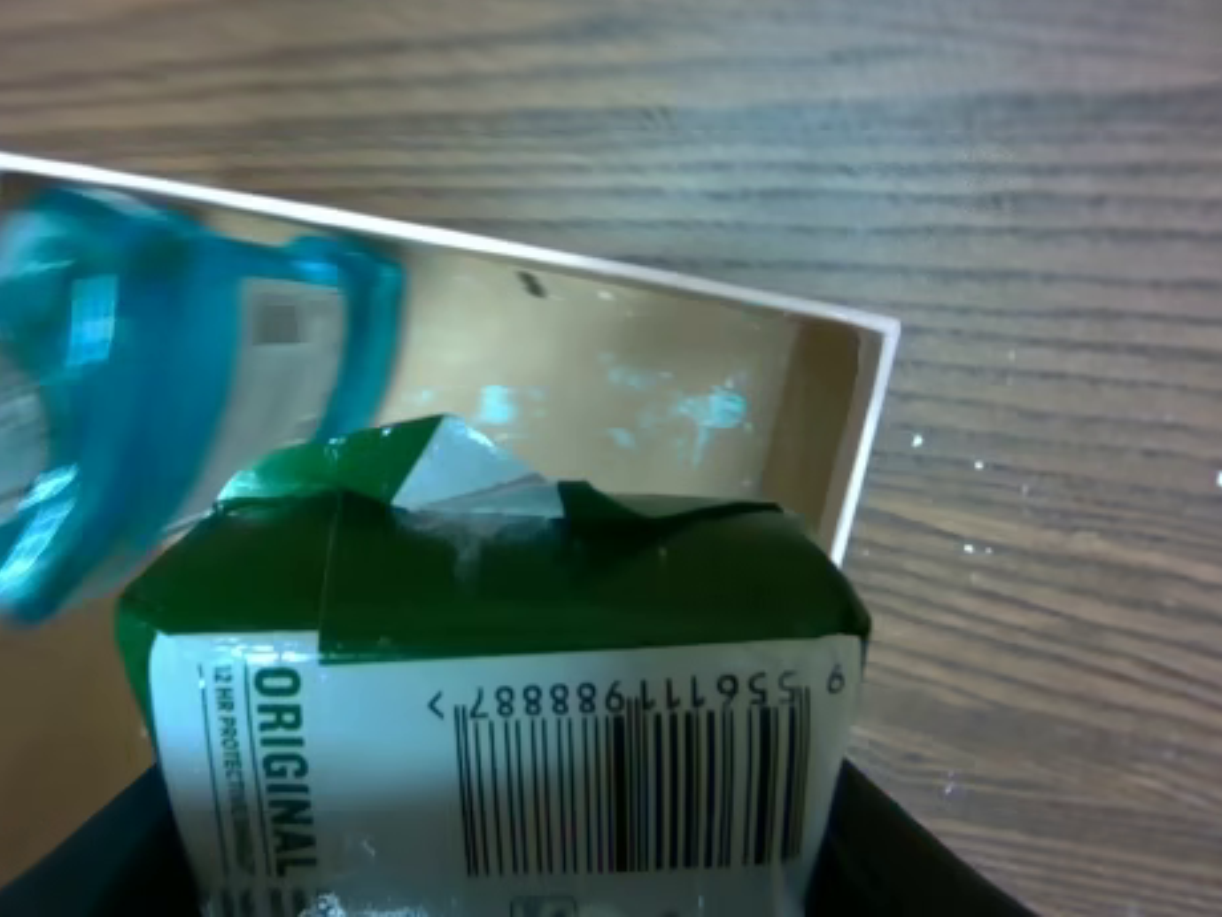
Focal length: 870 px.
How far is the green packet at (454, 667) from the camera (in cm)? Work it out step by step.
Real span: about 5.3 cm
Edge pixels: (128, 667), (859, 667)
Span in pixels = 859 - 128 = 731 px
Distance = focal length * real span / span in pixels = 870 * 5.3 / 731 = 6.3 cm
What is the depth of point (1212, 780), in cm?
23.4
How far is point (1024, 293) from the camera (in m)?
0.227
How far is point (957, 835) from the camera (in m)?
0.250
